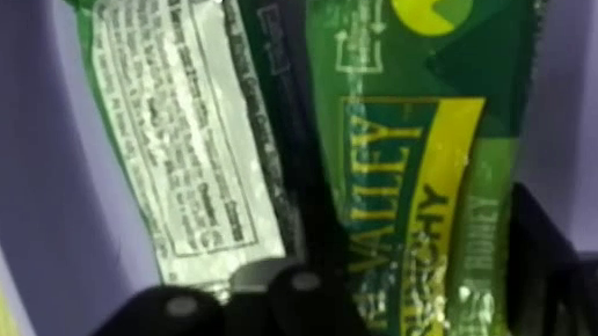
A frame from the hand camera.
farthest of the point at column 62, row 141 and the green wrapped bar at column 413, row 42 = the point at column 62, row 141
the point at column 101, row 184 depth estimate = 20.8 cm
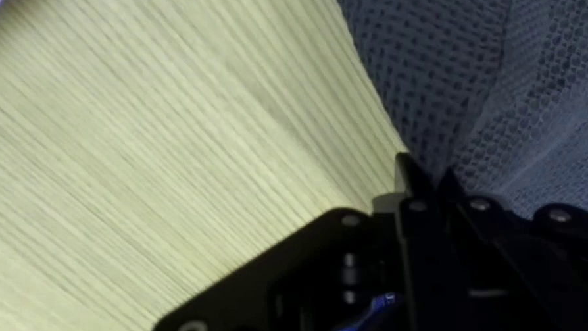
farthest of the point at column 228, row 318 and the point at column 200, row 58 = the point at column 200, row 58
the point at column 333, row 98 depth estimate = 24.1 cm
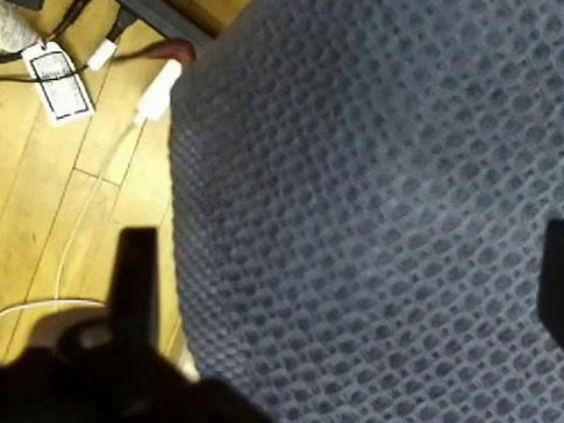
farthest of the point at column 49, row 138 and the point at column 392, row 54 = the point at column 49, row 138
the blue-grey waffle-weave towel at column 488, row 54 depth estimate = 18.3 cm
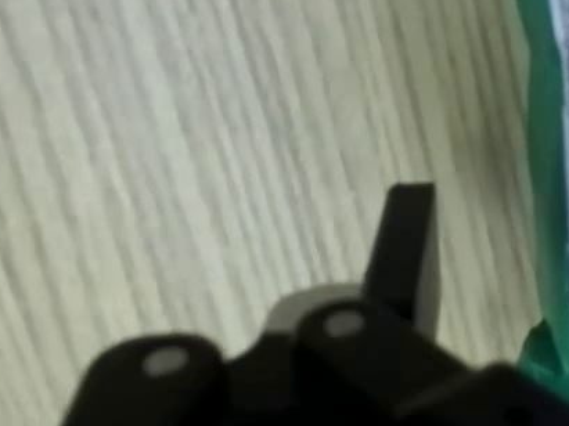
farthest of the point at column 380, row 78 and the point at column 87, row 346 = the point at column 87, row 346
the point at column 551, row 403 depth estimate = 9.0 cm
